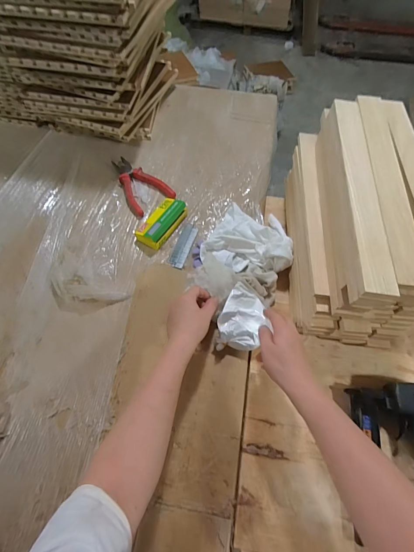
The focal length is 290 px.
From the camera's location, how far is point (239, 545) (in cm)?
41.2

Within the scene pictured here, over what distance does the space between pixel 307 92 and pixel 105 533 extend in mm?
2900

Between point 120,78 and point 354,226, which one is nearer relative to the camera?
point 354,226

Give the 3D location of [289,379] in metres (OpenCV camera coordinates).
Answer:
(0.110, 0.137, 0.389)

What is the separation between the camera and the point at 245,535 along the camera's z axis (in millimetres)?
416

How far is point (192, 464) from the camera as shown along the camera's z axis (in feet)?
1.508

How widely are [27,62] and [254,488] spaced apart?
2.993ft

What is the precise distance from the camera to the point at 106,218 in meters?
0.682

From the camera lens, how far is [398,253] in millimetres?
361

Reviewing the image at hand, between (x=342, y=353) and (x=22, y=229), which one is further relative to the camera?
(x=22, y=229)

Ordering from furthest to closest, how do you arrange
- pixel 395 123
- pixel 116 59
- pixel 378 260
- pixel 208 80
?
pixel 208 80, pixel 116 59, pixel 395 123, pixel 378 260

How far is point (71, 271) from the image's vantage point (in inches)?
23.72

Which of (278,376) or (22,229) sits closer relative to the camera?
(278,376)

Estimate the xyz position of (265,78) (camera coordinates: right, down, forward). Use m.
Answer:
(0.360, -1.220, 1.813)

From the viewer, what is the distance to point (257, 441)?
18.71 inches

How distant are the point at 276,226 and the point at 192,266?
0.203 m

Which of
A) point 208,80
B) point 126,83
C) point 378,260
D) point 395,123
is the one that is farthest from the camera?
point 208,80

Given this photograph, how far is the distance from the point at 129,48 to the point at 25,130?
438 mm

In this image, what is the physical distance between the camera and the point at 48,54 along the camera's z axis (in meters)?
0.600

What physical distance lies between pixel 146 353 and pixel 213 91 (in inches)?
32.64

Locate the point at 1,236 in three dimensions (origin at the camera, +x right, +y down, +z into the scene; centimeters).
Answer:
(-45.3, -8.7, 64.9)

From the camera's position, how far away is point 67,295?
581 millimetres

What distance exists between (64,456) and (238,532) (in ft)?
0.928
